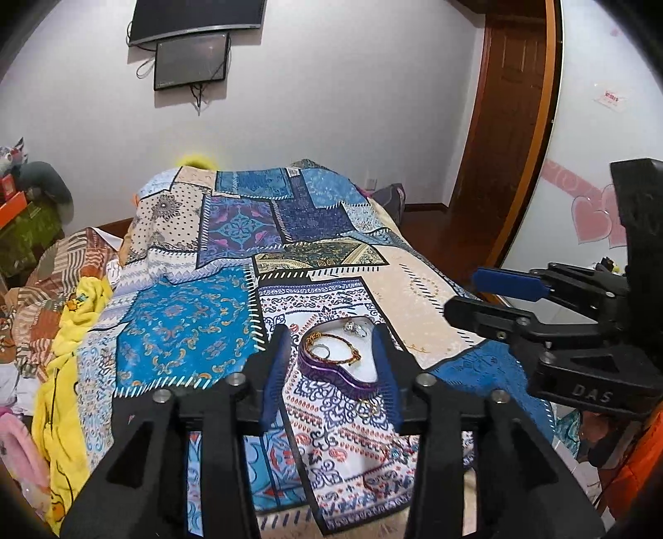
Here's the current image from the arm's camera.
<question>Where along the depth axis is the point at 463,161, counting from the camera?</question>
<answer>184.8 centimetres</answer>
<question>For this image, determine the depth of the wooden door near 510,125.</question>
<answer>129.9 centimetres</answer>
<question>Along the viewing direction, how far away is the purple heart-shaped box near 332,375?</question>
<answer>24.7 centimetres</answer>
